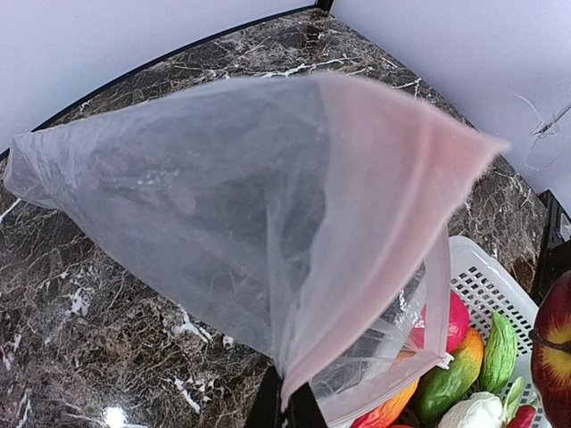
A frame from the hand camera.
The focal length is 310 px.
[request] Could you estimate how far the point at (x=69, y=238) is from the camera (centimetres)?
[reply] 28.1
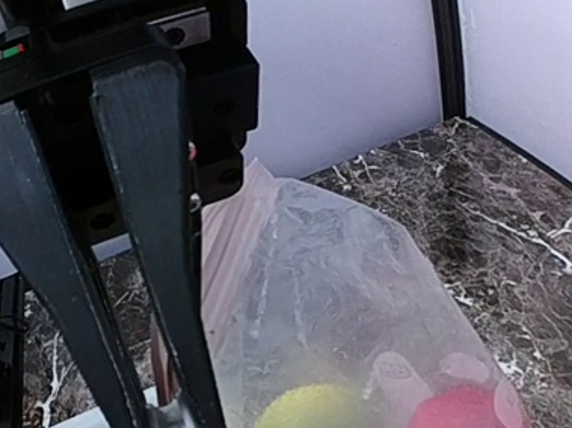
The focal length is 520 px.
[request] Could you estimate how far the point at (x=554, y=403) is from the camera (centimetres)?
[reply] 38.8
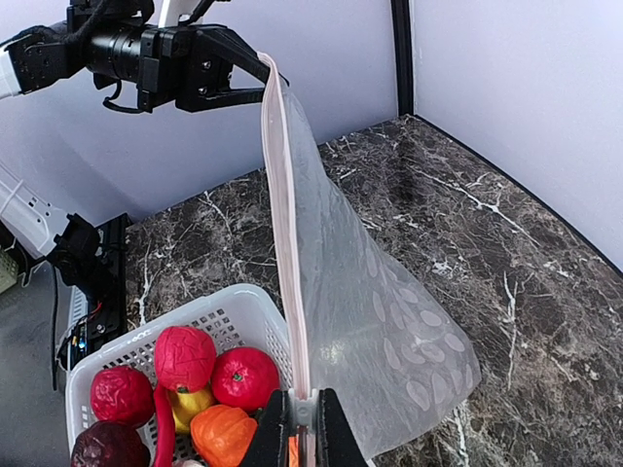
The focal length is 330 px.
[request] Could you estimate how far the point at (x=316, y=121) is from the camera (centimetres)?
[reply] 72.8
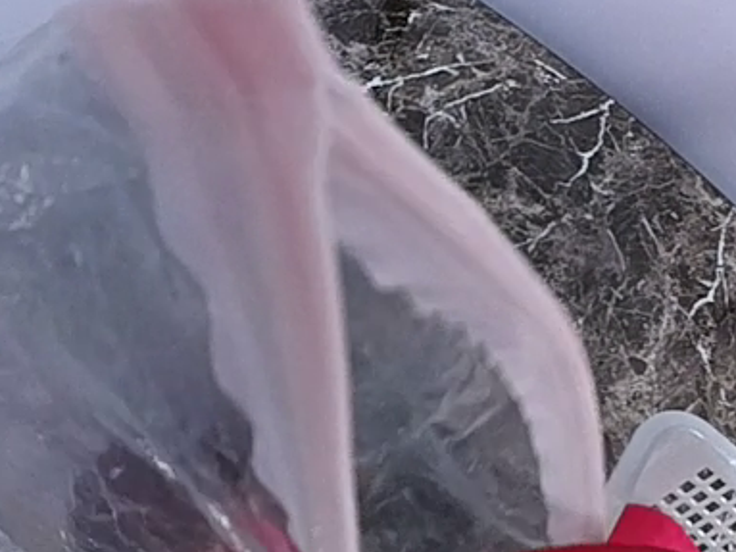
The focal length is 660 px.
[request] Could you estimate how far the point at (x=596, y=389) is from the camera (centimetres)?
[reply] 43.6
